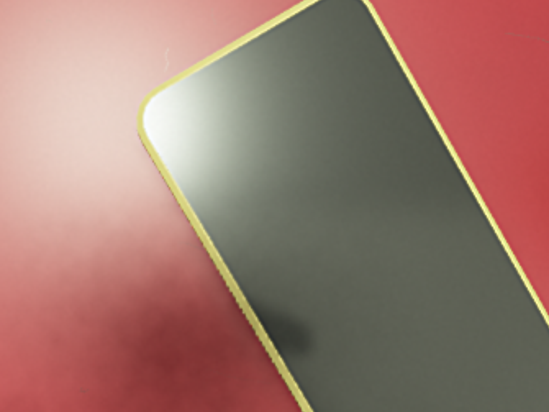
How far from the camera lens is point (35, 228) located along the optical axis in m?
0.17

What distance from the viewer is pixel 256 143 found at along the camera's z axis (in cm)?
17.3

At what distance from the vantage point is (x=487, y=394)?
0.603 ft

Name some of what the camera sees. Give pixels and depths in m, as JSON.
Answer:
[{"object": "phone", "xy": [371, 266], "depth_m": 0.178}]

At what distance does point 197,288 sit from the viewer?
177 millimetres

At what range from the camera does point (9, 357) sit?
16.7 cm

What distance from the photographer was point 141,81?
0.576 ft

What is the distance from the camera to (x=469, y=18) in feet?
0.64

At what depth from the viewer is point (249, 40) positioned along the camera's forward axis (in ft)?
0.57

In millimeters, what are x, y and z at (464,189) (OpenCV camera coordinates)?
(50, -4, 184)

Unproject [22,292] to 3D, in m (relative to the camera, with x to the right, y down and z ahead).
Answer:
(-0.066, 0.023, 0.168)
